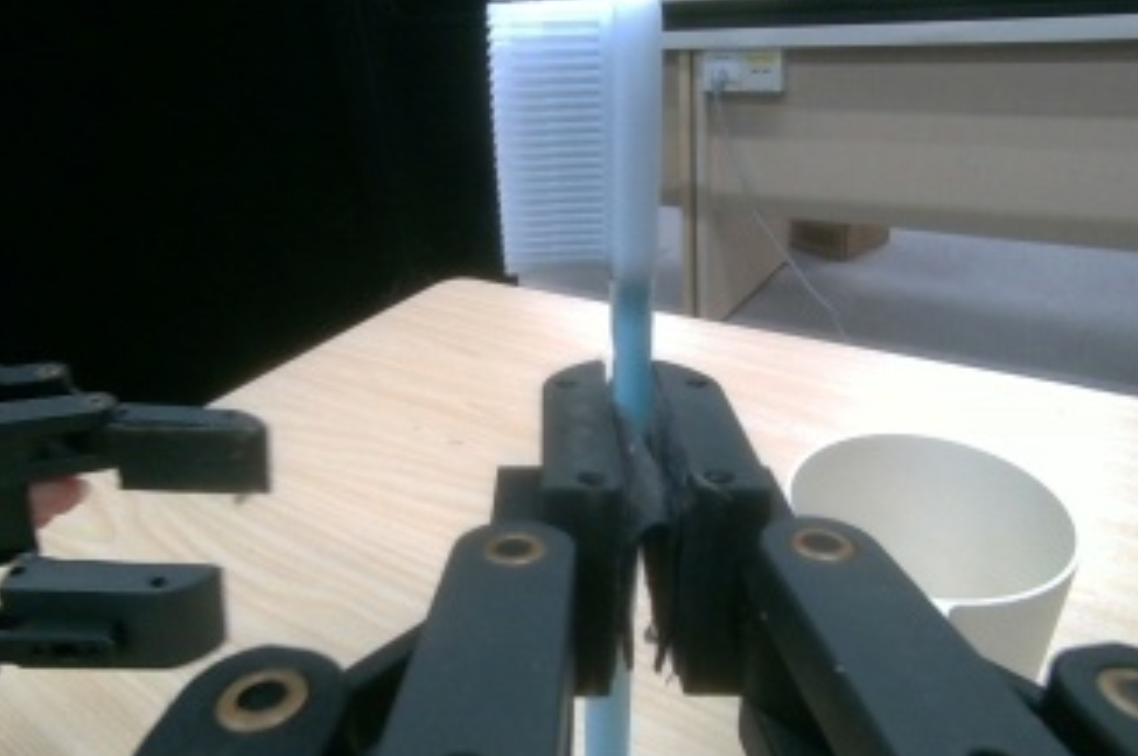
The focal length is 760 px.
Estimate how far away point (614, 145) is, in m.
0.082
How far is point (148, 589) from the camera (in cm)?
15.3
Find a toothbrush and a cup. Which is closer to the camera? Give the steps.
Toothbrush: at (576, 43), depth: about 8.1 cm
Cup: at (971, 523), depth: about 23.7 cm
Depths: 8.1 < 23.7
Closer: toothbrush
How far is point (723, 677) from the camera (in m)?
0.079
